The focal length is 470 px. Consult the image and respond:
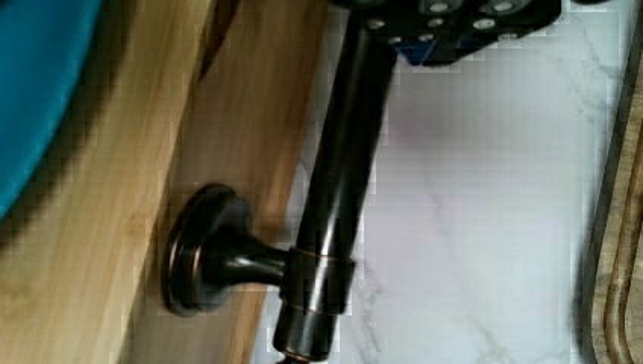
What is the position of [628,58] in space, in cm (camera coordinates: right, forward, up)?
(15.0, 23.4, 5.9)

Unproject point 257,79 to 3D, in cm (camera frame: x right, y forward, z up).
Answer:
(-2.9, 19.1, 4.0)

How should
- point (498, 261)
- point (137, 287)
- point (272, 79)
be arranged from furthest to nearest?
1. point (498, 261)
2. point (272, 79)
3. point (137, 287)

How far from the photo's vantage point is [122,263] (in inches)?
5.41

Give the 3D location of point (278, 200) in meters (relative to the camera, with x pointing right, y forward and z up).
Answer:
(-0.026, 0.242, -0.012)

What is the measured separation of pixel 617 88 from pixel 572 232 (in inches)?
2.98

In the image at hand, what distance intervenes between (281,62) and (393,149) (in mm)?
80

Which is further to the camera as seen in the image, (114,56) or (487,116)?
(487,116)

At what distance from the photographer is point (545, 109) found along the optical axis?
0.791ft

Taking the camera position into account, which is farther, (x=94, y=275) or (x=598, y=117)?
(x=598, y=117)

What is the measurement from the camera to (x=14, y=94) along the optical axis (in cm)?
13.6

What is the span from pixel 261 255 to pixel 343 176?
0.04 metres

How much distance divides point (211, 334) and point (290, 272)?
0.212ft

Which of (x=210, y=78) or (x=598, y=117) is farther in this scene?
(x=598, y=117)

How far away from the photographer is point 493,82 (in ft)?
0.81

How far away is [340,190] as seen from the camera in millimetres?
165

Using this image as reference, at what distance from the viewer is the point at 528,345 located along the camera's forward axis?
0.758ft

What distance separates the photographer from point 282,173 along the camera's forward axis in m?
0.24

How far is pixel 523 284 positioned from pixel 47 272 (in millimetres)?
206

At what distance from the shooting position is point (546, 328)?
230 mm

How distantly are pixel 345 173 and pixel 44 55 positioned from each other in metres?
0.10

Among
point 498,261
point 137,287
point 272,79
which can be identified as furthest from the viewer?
point 498,261

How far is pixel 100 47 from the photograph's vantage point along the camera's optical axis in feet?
0.48
